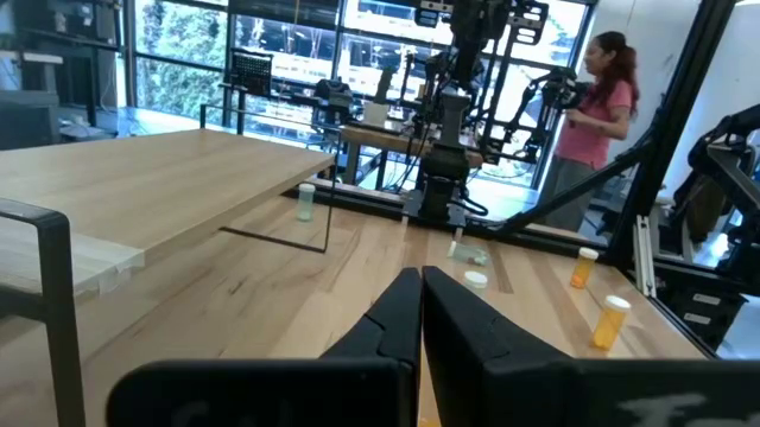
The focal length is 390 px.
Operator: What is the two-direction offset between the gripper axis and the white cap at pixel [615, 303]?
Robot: Right: 25.8 cm / down: 19.0 cm
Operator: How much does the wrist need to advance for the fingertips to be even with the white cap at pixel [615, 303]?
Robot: About 28.7 cm
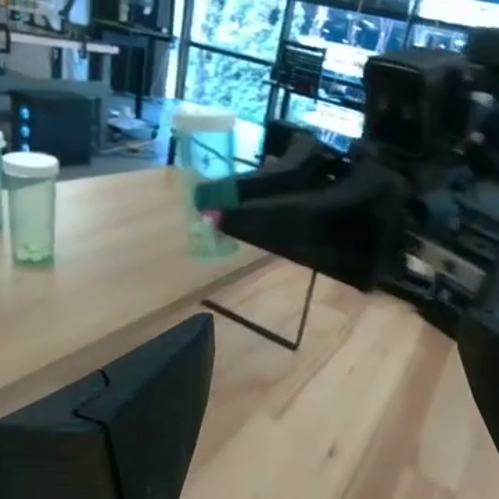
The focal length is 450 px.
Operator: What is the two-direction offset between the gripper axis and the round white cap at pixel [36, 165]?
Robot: Left: 15.0 cm / up: 1.8 cm
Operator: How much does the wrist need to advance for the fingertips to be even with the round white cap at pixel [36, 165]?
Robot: About 14.4 cm
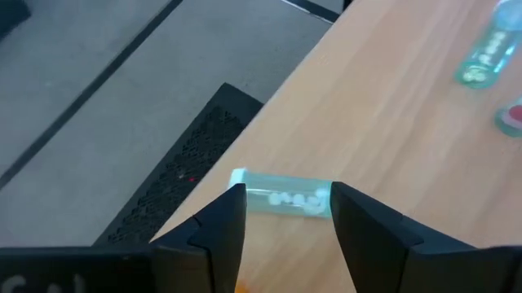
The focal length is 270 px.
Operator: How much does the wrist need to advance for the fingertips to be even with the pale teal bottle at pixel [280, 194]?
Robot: About 3.6 cm
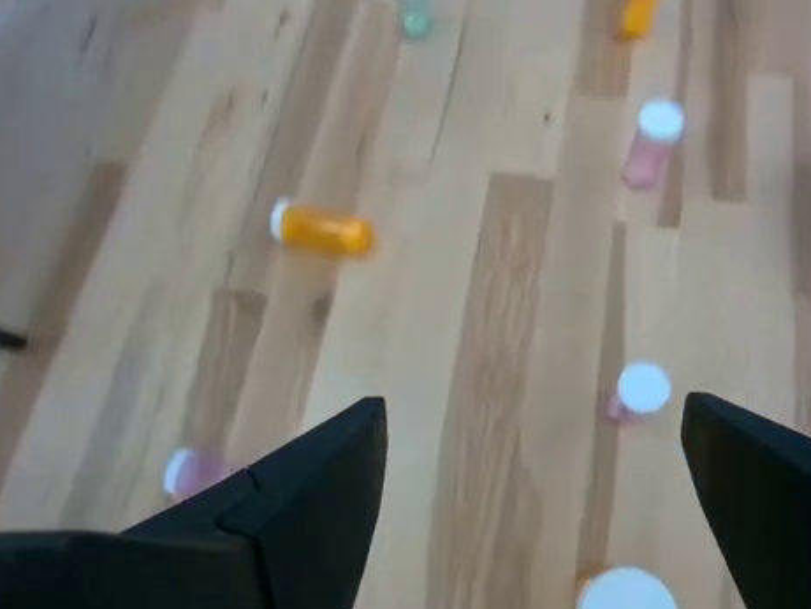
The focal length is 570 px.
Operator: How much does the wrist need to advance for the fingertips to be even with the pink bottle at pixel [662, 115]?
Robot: About 27.2 cm
